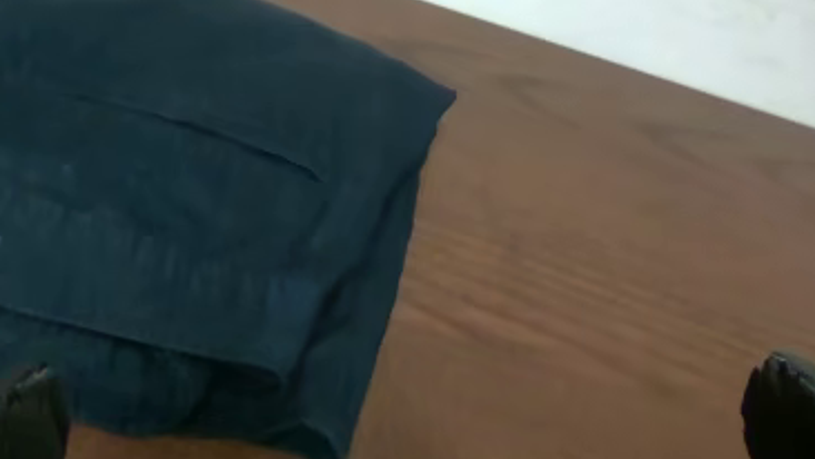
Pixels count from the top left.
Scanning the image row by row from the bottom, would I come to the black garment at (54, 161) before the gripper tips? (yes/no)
no
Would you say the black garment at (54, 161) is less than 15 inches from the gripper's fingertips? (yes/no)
yes
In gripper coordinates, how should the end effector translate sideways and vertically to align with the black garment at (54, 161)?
left 5.2 inches; down 2.1 inches
